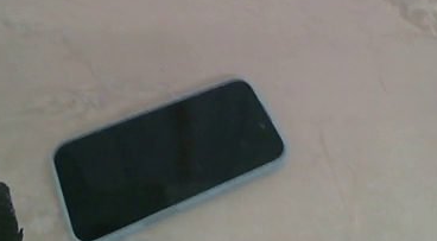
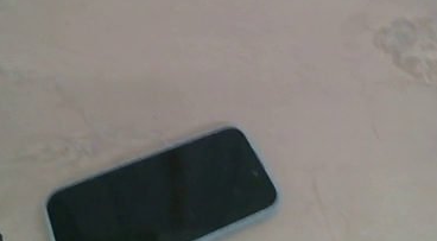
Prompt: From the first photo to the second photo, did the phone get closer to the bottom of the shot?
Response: Yes

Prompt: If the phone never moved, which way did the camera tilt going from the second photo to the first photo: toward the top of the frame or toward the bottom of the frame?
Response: Toward the bottom of the frame

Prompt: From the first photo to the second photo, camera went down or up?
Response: Up

